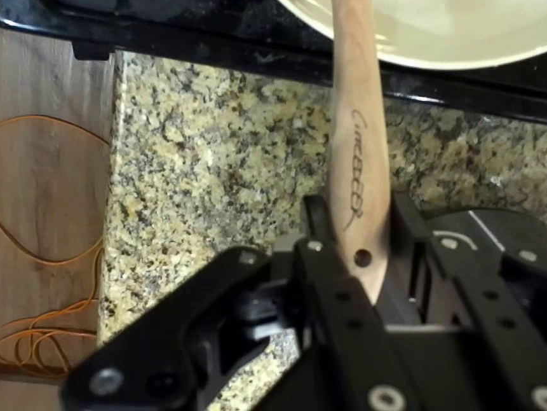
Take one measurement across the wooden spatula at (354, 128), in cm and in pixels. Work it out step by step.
True size: about 1.9 cm
Endpoints: (333, 128), (385, 128)
Size in pixels = 385 - 333 = 52 px
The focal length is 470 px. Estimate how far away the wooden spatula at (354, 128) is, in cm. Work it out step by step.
Distance = focal length * true size / size in pixels = 470 * 1.9 / 52 = 17.2 cm
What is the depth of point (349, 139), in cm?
16.2
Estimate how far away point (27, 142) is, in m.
1.235
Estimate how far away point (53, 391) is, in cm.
142.7
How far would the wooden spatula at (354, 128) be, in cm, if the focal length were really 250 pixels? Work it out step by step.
Distance = focal length * true size / size in pixels = 250 * 1.9 / 52 = 9.1 cm
